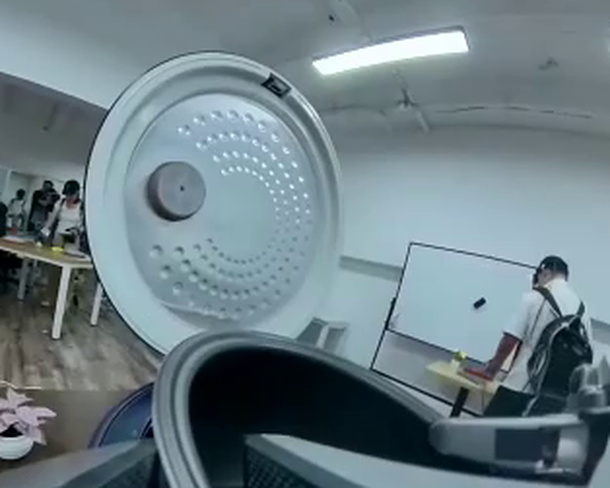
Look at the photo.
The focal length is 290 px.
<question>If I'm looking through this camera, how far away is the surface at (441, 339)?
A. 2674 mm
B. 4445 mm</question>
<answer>A.</answer>
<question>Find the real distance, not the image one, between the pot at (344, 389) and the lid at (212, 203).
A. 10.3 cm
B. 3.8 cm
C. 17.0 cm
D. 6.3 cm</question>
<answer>C.</answer>
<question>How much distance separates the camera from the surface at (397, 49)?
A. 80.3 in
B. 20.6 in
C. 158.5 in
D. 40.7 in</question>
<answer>A.</answer>
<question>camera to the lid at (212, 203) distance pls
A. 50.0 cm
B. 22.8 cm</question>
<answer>B.</answer>
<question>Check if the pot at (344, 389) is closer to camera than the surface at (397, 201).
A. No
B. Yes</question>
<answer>B.</answer>
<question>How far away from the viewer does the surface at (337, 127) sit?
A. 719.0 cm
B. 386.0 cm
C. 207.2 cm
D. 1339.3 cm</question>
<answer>B.</answer>
